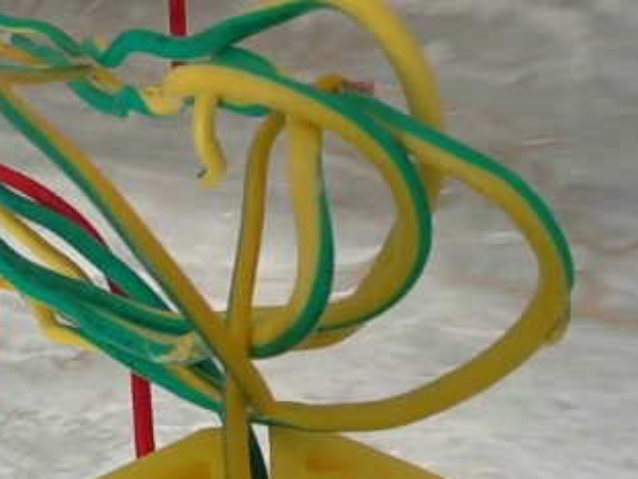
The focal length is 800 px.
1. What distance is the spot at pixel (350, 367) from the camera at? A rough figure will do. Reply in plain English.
The spot at pixel (350, 367) has a depth from the camera of 19cm.
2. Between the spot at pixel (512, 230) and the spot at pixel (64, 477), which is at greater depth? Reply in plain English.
Of the spot at pixel (512, 230) and the spot at pixel (64, 477), the one farther from the camera is the spot at pixel (64, 477).
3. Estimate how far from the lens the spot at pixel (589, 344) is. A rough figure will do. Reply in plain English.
Along the camera's viewing axis, the spot at pixel (589, 344) is 18cm out.
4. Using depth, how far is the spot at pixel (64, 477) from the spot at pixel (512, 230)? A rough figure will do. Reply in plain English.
As the crow flies, the spot at pixel (64, 477) to the spot at pixel (512, 230) is 13cm.
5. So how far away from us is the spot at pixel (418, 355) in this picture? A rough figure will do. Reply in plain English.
The camera's distance to the spot at pixel (418, 355) comes out to 19cm.
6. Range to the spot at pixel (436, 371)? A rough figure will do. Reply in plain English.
The distance from the camera to the spot at pixel (436, 371) is 19cm.
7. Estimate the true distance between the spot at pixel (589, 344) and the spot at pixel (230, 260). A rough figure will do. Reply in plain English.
The Euclidean distance from the spot at pixel (589, 344) to the spot at pixel (230, 260) measures 8cm.
